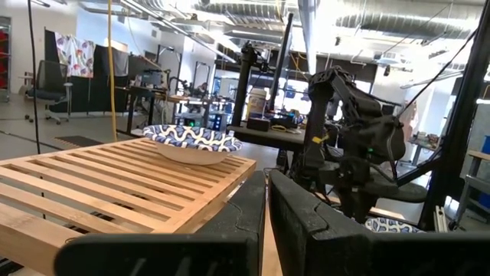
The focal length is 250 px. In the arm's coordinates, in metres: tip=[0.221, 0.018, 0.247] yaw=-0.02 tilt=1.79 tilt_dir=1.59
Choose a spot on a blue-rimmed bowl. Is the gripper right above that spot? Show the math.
Blue-rimmed bowl: at (191, 145)
Going straight down, the gripper lands: below the picture
Gap right in the picture ≈ -0.092 m
Gap up in the picture ≈ 0.279 m
Picture right, in the arm's axes = (cos(yaw), sin(yaw)) = (cos(-0.02), sin(-0.02)) = (1.000, -0.020)
Picture up, in the arm's axes = (-sin(yaw), cos(yaw)) = (0.020, 1.000)
Move = gap right × picture right + gap up × picture up = -0.092 × (1.000, -0.020) + 0.279 × (0.020, 1.000) = (-0.086, 0.281) m
Target = tip + move = (0.221, 0.018) + (-0.086, 0.281) = (0.135, 0.299) m
Distance to move = √((-0.086)² + 0.281²) = 0.294 m
Lined up (within 0.02 m)? 0.294 ≥ 0.02, so no
